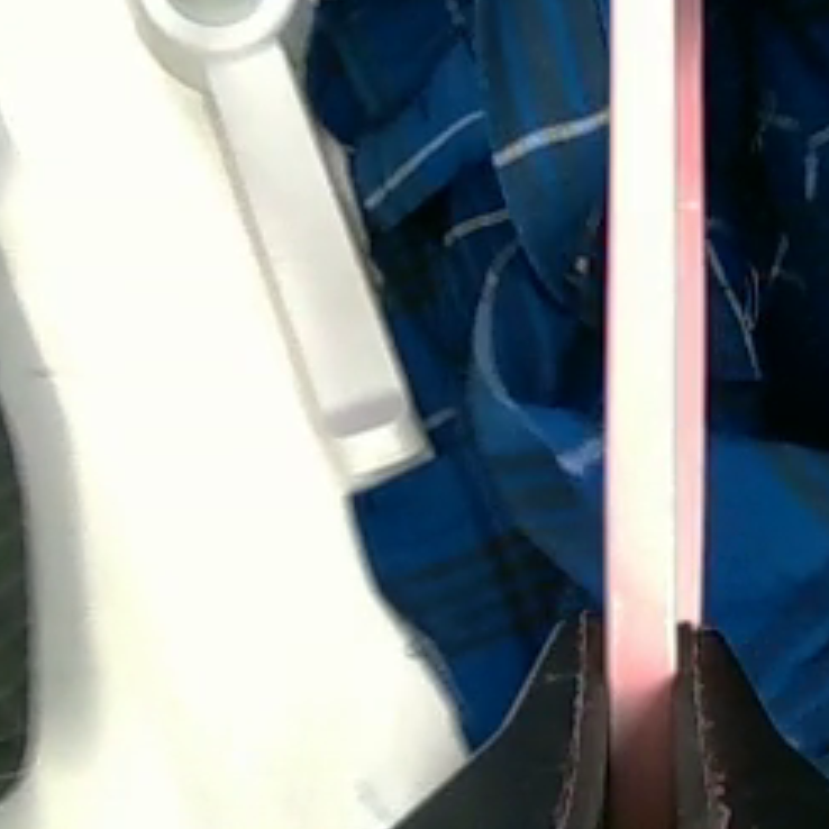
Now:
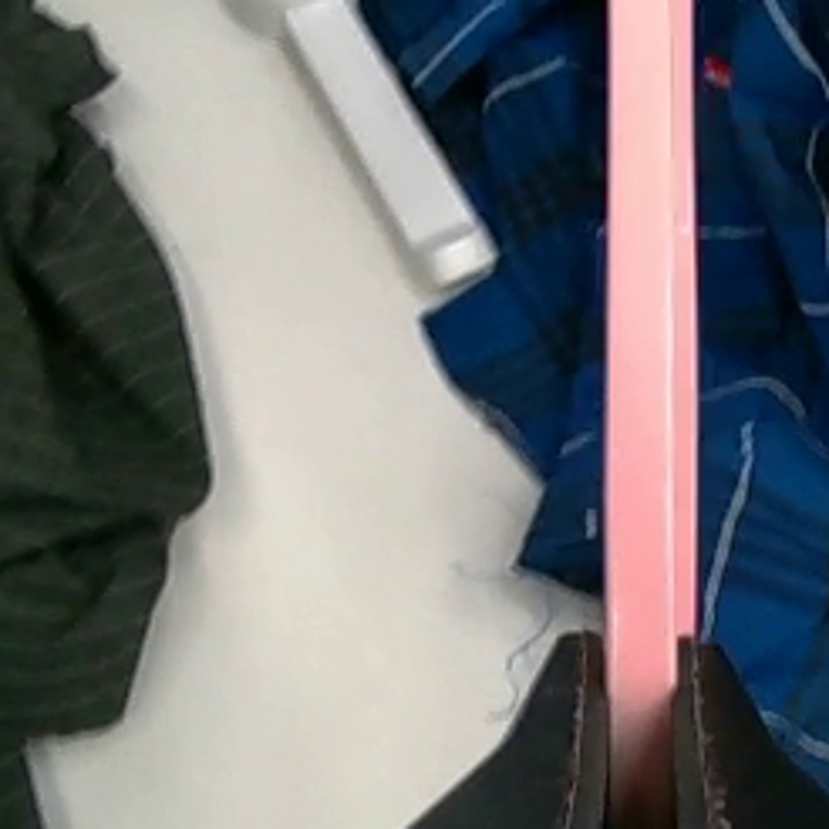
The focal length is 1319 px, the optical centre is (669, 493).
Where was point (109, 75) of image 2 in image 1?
out of view
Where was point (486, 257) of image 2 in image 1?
[416, 449]
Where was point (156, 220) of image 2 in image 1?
[24, 330]
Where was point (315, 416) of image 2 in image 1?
[186, 619]
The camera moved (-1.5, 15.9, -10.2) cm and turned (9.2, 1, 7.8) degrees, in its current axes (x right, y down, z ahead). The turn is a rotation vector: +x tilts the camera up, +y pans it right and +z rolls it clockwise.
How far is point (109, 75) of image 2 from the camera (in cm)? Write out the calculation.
Match in image 1: out of view, so can't triangulate
Estimated depth ~ 52.8 cm
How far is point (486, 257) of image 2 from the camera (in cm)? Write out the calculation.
Match in image 1: (416, 449)
Lens distortion: small
With the camera's turn undone = (416, 449) rotated by (-9.2, -1, -7.8) degrees = (400, 698)
Parallax in y = 698 - 257 = 441 px
Pixels from centre = 698 - 493 = 205 px
Depth = (focal length * move down - pixels from centre * move ahead) / parallax = (1319 * 15.9 - 205 * (-10.2)) / 441 = (20972.1 - (-2091)) / 441 = 23063.1 / 441 = 52.3 cm
